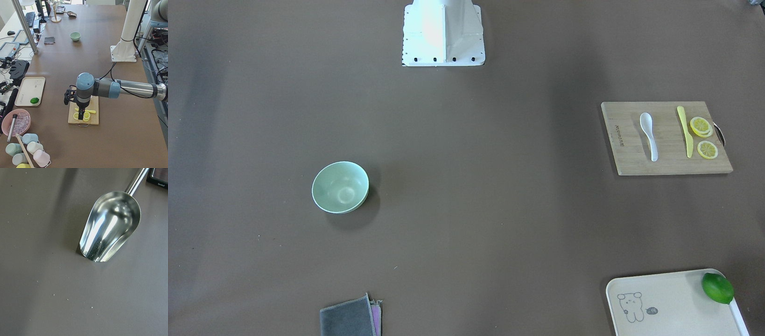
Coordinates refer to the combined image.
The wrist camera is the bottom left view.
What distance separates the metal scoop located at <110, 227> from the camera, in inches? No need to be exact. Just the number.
16

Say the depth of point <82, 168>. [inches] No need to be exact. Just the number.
17

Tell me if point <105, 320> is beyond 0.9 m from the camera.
no

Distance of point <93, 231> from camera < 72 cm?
yes

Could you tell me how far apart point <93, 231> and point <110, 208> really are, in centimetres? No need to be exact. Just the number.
6

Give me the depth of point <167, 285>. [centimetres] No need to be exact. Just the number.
43

